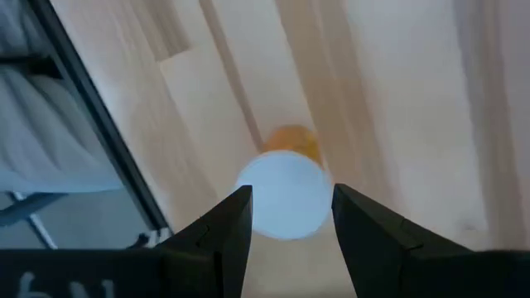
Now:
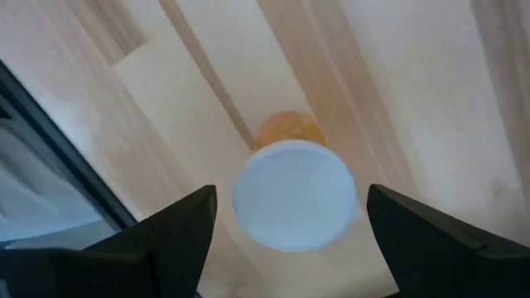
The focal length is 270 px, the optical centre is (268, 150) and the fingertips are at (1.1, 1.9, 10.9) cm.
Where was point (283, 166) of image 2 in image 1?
[278, 170]
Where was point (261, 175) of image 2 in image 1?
[259, 174]
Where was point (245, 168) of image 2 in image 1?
[249, 166]
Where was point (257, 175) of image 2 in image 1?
[257, 173]
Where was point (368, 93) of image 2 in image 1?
[364, 120]
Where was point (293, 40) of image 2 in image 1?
[308, 65]
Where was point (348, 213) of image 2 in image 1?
[322, 218]
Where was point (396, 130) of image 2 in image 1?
[383, 156]
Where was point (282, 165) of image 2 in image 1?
[277, 170]
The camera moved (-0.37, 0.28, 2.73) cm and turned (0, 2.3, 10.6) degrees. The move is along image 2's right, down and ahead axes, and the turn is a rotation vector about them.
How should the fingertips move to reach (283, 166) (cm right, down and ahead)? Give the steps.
Same point in image 1: (278, 170)
Lens distortion: small
Corrected for the turn = (278, 170) rotated by (0, -2.3, -10.6) degrees = (271, 169)
Disparity in x = 271 - 283 = -12 px
Pixels from centre = 271 - 268 = 3 px
Depth = (focal length * move right - pixels from centre * move ahead) / disparity = (270 * (-0.37) - 3 * 2.73) / (-12) = (-99.9 - 8.19) / (-12) = -108.09 / (-12) = 9.0 cm
Right of the camera = (x - centre x) * depth / focal length = (283 - 268) * 9.0 / 270 = 0.5 cm
Down from the camera = (y - centre y) * depth / focal length = (166 - 150) * 9.0 / 270 = 0.5 cm
From the fingertips = (right, down, depth) - fingertips = (0.5, 0.5, 9.0) - (1.1, 1.9, 10.9) = (-0.6, -1.4, -1.9) cm
Between the fingers? no
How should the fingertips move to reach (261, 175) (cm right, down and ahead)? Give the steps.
Same point in image 1: (259, 174)
Lens distortion: small
Corrected for the turn = (259, 174) rotated by (0, -2.3, -10.6) degrees = (253, 176)
Disparity in x = 253 - 261 = -8 px, too small to triangulate
Depth by eye: about 9.6 cm
Right of the camera = (x - centre x) * depth / focal length = (261 - 268) * 9.6 / 270 = -0.2 cm
Down from the camera = (y - centre y) * depth / focal length = (175 - 150) * 9.6 / 270 = 0.9 cm
From the fingertips = (right, down, depth) - fingertips = (-0.2, 0.9, 9.6) - (1.1, 1.9, 10.9) = (-1.3, -1.0, -1.3) cm
Between the fingers? maybe
